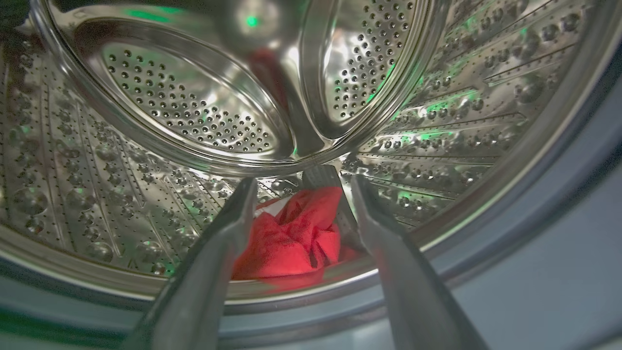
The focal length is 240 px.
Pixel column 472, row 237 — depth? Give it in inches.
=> About 6.9 inches.
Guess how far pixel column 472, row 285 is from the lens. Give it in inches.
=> About 6.2 inches.
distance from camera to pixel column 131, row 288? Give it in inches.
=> About 5.8 inches.
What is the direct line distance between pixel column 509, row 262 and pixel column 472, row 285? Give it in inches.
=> About 1.1 inches.
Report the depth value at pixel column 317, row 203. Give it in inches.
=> About 10.8 inches.
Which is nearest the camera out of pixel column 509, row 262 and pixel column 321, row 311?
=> Pixel column 509, row 262.
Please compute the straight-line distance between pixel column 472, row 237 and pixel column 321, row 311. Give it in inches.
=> About 5.1 inches.
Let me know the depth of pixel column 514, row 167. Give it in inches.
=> About 6.9 inches.
